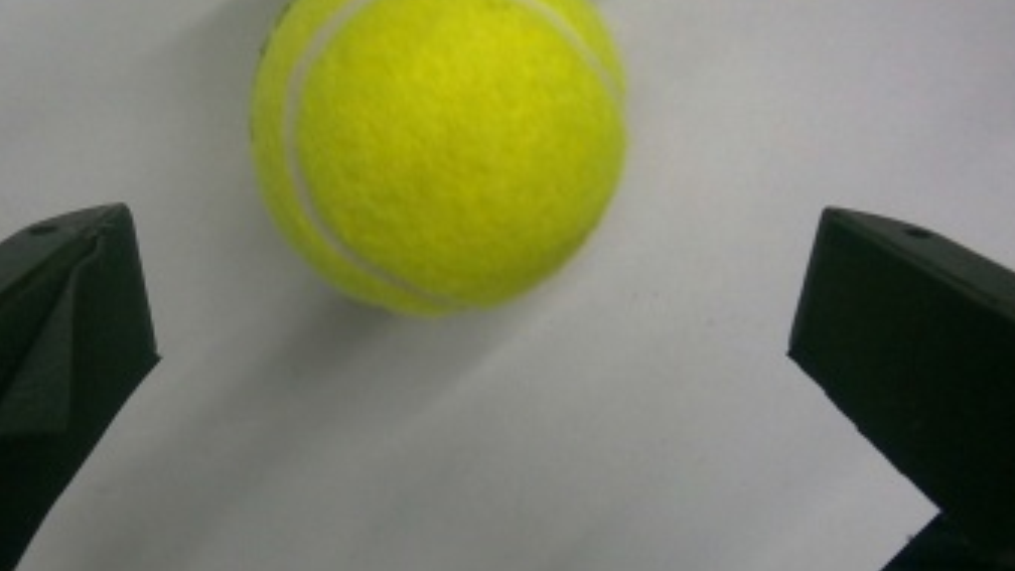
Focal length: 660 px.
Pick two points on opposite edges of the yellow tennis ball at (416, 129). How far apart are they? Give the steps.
True span ≈ 6.2 cm
Edge pixels: (266, 205), (609, 34)
Apparent span = sqrt((609 - 266)^2 + (205 - 34)^2) = 383 px
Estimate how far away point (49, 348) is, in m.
0.07
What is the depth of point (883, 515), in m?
0.20
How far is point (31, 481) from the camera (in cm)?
6.3
